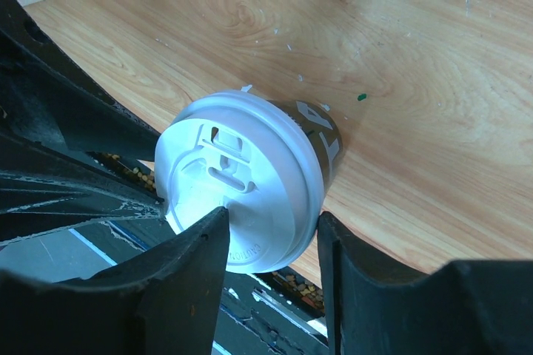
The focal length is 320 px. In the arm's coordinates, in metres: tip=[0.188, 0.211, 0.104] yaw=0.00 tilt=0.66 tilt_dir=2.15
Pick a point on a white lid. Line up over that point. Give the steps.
White lid: at (237, 163)
Spot straight below the gripper: (272, 214)
Gap right in the image ≈ -0.010 m
Gap up in the image ≈ 0.027 m
Image right, in the arm's axes = (cos(yaw), sin(yaw)) = (cos(0.00), sin(0.00)) = (1.000, 0.000)
Image up, in the arm's axes = (-sin(yaw), cos(yaw)) = (0.000, 1.000)
Move = gap right × image right + gap up × image up = -0.010 × (1.000, 0.000) + 0.027 × (0.000, 1.000) = (-0.010, 0.027) m
Goal = tip + move = (0.188, 0.211) + (-0.010, 0.027) = (0.178, 0.238) m
Length of the move = √((-0.010)² + 0.027²) = 0.029 m
Lined up before moving (within 0.02 m)? 0.029 ≥ 0.02, so no
